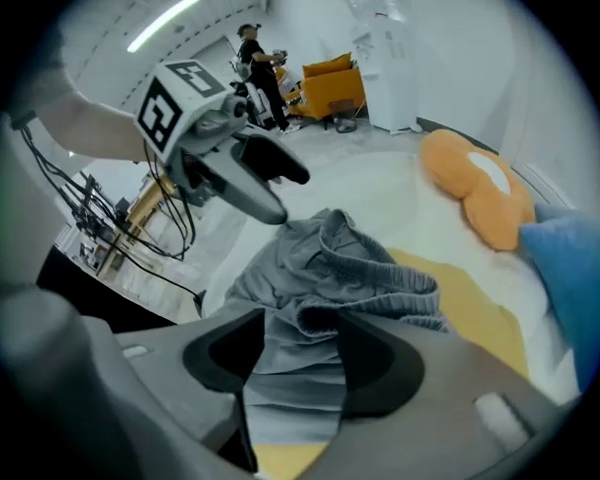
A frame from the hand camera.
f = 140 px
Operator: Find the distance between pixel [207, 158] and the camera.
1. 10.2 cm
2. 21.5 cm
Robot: 1
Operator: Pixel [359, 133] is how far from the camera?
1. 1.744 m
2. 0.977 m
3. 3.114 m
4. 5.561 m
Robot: 2
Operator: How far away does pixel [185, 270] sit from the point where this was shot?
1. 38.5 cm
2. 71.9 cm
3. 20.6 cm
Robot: 2
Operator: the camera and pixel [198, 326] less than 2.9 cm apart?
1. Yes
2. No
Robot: 2
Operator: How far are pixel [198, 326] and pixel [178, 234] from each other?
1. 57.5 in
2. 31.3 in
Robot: 1
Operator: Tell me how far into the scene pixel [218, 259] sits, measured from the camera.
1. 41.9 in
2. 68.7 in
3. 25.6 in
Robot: 3
